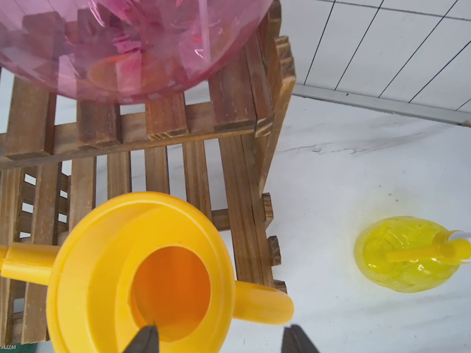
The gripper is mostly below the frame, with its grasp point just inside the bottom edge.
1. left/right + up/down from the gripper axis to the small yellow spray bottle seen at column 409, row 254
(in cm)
right by 18.7 cm, down by 7.6 cm
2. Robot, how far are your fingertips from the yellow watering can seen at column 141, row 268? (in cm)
6.1 cm
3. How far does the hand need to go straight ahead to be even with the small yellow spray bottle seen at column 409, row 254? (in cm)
14.1 cm
